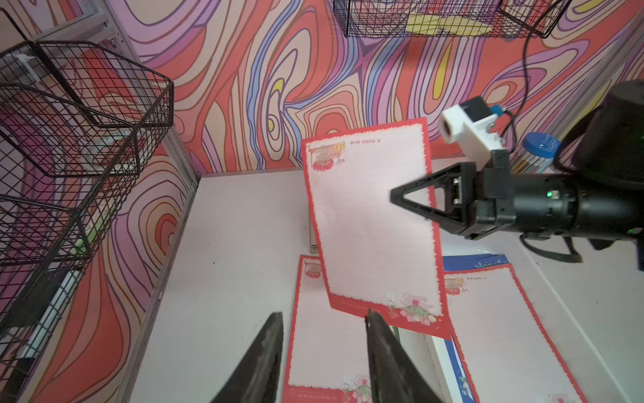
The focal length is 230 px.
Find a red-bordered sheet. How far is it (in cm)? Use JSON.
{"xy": [379, 244], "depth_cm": 28.8}
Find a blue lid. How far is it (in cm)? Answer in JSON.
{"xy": [542, 144], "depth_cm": 46.7}
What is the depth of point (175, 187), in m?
0.635
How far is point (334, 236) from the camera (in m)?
0.322
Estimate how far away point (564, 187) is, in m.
0.198
